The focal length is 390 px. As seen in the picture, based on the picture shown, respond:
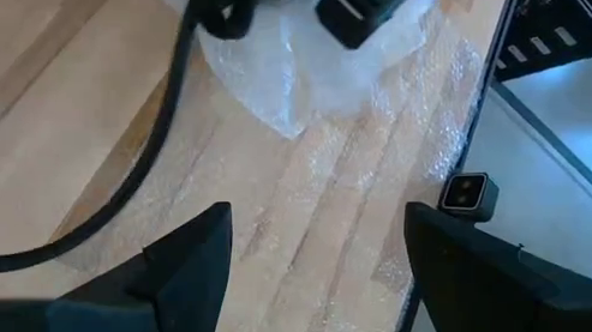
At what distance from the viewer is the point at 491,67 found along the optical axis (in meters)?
0.514

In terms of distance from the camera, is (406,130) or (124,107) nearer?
(124,107)

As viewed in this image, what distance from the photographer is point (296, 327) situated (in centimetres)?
34.7

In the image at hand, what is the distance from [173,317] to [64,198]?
0.256 m

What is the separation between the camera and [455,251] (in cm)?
8.1

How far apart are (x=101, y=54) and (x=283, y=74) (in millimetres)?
159

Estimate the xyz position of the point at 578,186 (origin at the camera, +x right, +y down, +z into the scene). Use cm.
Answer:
(148.6, 10.7, 207.2)

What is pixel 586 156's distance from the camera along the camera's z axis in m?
2.146

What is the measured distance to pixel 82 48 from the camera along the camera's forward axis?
29.0 cm

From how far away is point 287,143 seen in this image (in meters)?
0.364

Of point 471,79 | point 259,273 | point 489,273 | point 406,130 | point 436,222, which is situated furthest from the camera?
point 471,79

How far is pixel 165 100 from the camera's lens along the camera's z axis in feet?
1.035

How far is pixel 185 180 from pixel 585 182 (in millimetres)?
2429

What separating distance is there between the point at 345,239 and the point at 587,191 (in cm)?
229.6

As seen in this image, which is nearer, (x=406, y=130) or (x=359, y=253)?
(x=359, y=253)

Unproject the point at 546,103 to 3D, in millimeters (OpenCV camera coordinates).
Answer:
(1310, -327, 2040)

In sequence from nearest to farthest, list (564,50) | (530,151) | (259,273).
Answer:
(259,273) → (564,50) → (530,151)

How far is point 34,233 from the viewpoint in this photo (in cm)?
26.4

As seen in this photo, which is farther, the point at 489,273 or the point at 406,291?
the point at 406,291

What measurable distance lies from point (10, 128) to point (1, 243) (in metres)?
0.079

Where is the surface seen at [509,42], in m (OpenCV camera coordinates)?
(0.386, -0.224, 0.702)

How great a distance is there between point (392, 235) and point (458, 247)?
34.0 centimetres

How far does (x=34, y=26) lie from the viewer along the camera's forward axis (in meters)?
0.277
